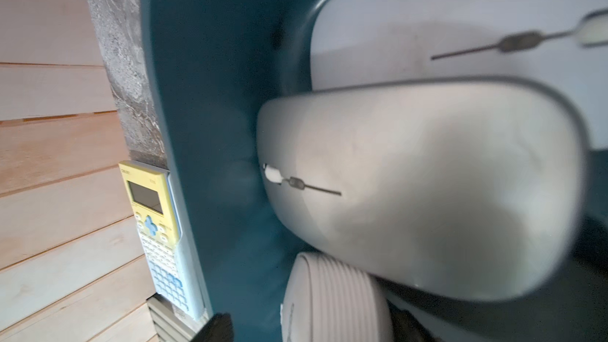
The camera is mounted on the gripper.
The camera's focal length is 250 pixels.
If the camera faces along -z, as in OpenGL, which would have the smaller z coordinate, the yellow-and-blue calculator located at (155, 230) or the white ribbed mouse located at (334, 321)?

the yellow-and-blue calculator

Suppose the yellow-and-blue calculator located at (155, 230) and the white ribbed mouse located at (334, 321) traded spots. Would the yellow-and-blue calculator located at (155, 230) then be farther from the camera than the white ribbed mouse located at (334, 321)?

no

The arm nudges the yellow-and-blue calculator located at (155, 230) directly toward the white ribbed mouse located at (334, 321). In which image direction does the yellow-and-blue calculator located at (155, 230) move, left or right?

right

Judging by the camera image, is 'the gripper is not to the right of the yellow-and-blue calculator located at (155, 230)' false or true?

false

